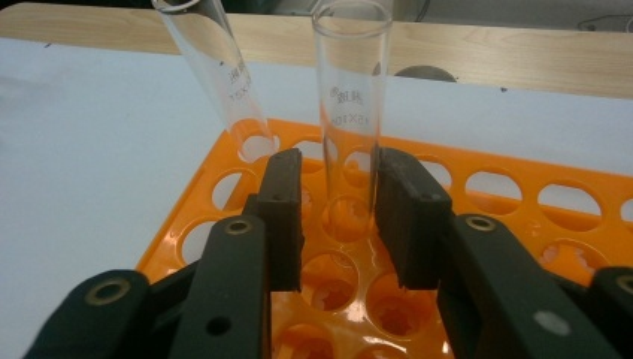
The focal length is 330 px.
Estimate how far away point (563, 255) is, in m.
0.097
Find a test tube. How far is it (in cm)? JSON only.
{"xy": [194, 18], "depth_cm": 7.6}
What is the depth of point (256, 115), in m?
0.114
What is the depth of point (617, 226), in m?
0.098
